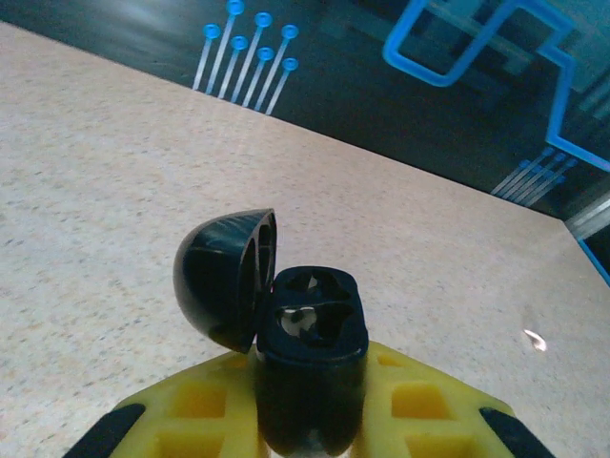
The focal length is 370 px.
point-to-point distance the black charging case at x=310, y=329–the spot at x=405, y=208 ... 53 cm.
depth of the black charging case at x=310, y=329 ... 7 cm.
the spot at x=164, y=19 distance from the spot at x=211, y=212 ... 26 cm.
